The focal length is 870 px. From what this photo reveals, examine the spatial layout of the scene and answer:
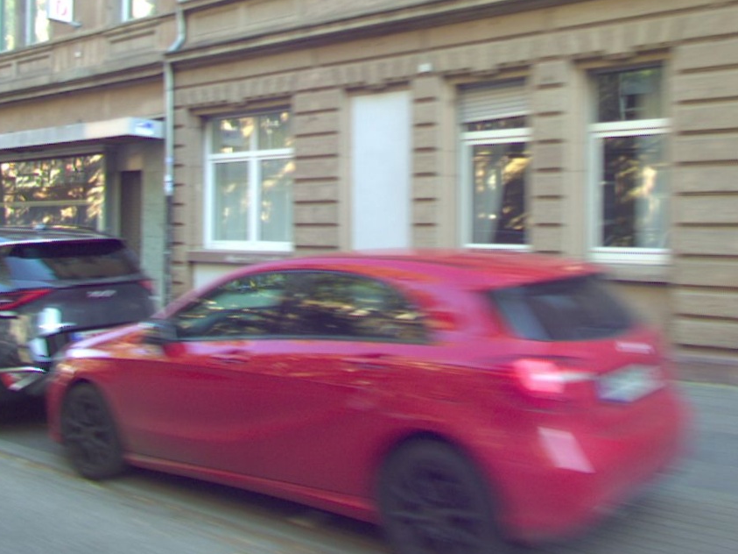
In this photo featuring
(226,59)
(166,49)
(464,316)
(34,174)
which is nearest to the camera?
(464,316)

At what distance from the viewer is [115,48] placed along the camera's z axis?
560 inches

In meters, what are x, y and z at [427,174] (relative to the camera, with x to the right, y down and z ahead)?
(0.68, -1.19, 10.28)

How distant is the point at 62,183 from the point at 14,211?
2537 mm

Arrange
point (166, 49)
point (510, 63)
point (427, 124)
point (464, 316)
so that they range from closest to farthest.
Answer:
point (464, 316), point (510, 63), point (427, 124), point (166, 49)

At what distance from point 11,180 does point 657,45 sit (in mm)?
14677

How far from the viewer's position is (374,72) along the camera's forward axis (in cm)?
1065

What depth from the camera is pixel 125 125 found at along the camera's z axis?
12.5 m

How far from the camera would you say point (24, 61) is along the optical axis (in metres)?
15.9

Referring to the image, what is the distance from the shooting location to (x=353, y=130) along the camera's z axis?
1107 centimetres

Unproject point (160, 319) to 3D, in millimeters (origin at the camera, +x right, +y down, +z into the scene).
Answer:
(-1370, 271, 5701)

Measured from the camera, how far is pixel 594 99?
9.38m

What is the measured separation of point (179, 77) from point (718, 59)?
7.78 m

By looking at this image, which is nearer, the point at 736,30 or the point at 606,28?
the point at 736,30

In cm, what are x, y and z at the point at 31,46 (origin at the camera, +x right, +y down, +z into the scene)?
(-643, -425, 1609)

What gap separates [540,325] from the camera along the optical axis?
3.91 meters

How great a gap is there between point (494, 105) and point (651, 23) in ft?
6.68

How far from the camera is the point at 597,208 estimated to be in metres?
9.45

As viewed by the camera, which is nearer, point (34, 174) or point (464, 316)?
point (464, 316)

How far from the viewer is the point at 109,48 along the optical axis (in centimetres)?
1428

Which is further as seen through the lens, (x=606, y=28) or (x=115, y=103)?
(x=115, y=103)

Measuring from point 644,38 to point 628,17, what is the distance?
0.97 feet

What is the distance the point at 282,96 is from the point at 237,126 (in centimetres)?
184
